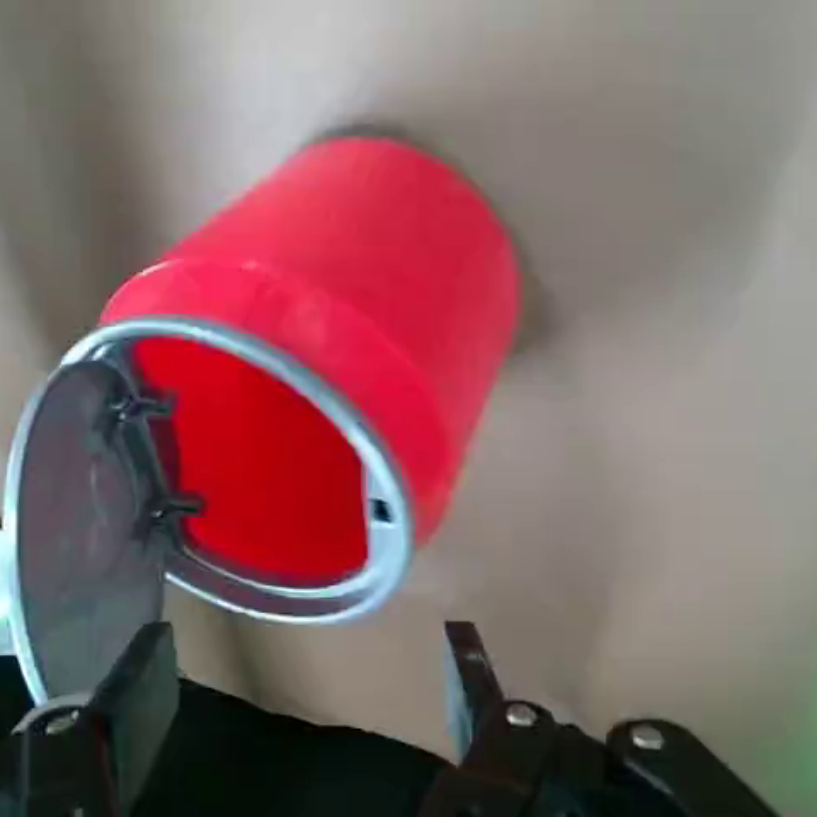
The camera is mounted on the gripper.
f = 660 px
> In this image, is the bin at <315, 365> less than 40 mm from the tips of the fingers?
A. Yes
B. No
B. No
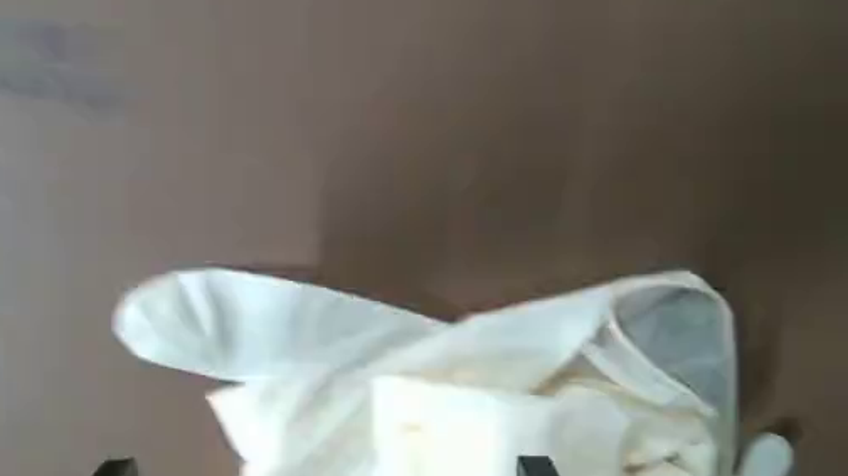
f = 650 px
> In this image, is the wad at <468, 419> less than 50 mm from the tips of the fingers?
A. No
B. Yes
B. Yes
